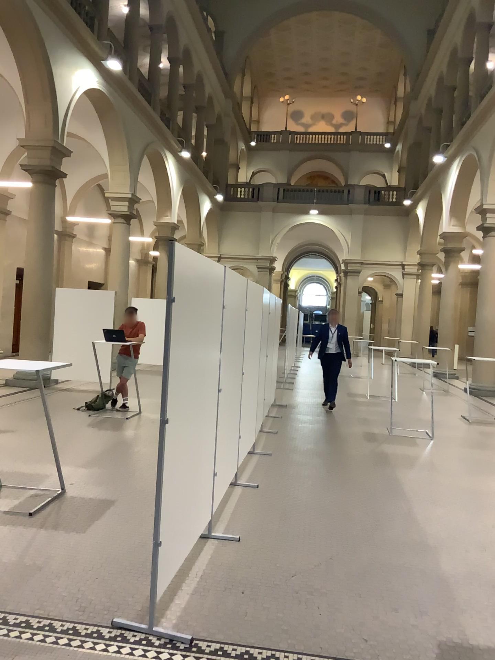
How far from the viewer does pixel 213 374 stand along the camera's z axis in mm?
3807

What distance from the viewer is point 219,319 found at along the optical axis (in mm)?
3879

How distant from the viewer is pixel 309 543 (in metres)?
3.81

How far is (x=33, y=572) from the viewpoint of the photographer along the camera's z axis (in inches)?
126

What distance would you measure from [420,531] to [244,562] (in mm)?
1488

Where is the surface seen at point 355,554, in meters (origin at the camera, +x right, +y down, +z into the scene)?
(0.74, 1.56, 3.69)

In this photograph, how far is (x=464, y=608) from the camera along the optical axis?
10.1ft

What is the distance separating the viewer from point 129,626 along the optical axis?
8.77ft

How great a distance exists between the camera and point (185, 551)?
3166mm

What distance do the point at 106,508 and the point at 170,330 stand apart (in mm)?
2132

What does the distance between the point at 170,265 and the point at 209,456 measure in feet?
5.19

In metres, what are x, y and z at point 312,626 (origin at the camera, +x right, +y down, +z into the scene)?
(0.34, 1.57, 2.82)

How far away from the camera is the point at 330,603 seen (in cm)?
306

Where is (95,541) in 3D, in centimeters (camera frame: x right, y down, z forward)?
(-102, 147, 368)

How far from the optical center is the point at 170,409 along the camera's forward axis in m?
2.95
